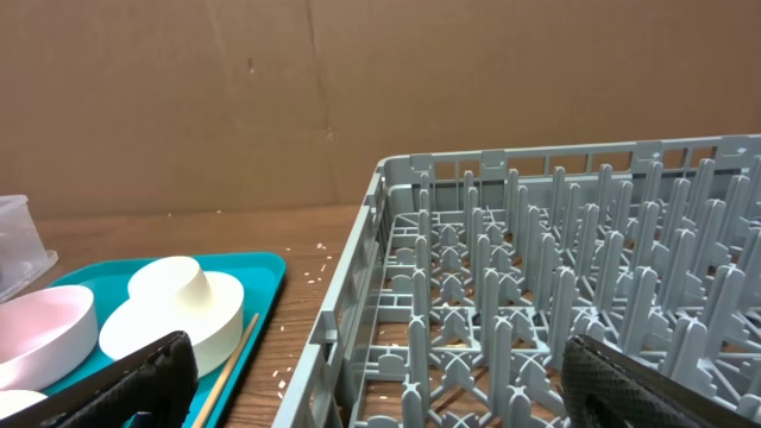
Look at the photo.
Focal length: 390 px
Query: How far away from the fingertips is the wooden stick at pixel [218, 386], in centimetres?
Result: It measures 28.7 centimetres.
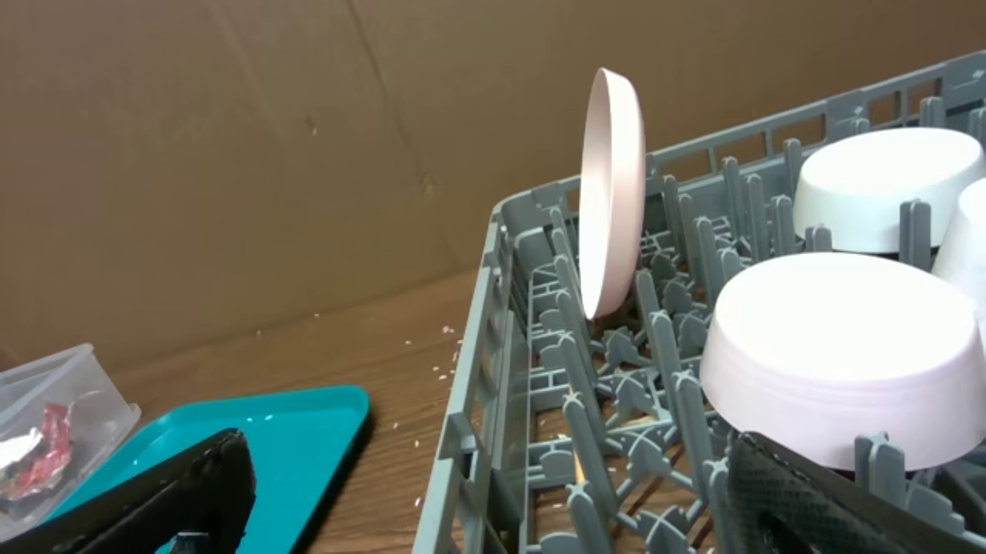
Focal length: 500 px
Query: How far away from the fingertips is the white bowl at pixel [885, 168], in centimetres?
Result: It measures 36.4 centimetres.
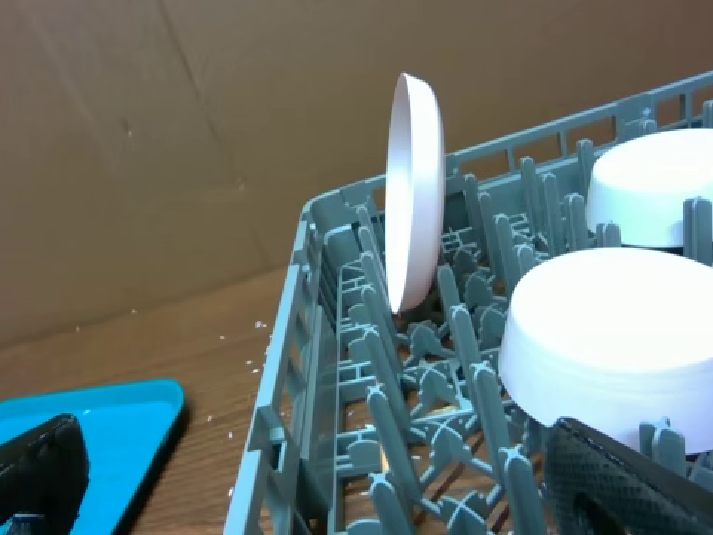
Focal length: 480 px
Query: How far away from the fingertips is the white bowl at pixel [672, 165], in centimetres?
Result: It measures 36.1 centimetres.
